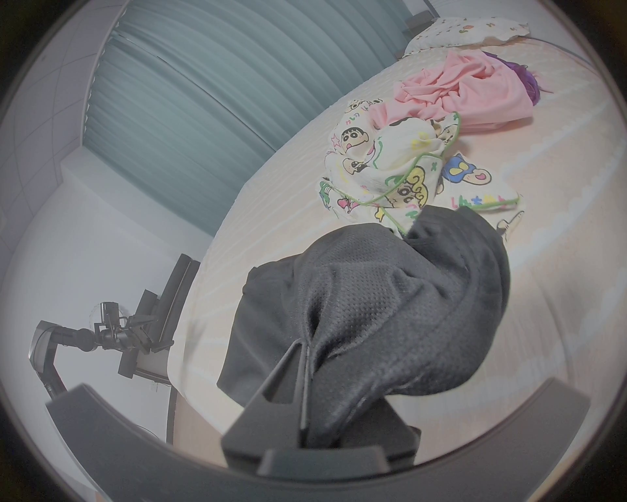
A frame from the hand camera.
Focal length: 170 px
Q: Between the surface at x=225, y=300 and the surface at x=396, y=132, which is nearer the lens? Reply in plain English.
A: That's the surface at x=396, y=132.
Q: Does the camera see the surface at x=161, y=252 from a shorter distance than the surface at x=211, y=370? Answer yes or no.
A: no
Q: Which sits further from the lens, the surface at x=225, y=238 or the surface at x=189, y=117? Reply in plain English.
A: I think the surface at x=189, y=117.
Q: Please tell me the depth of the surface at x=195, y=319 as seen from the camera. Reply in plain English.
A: The surface at x=195, y=319 sits about 0.480 m away.
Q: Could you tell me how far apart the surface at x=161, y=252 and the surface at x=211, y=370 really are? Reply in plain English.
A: Approximately 2.421 m.
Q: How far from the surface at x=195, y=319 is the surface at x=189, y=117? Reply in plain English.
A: Estimated: 1.756 m.
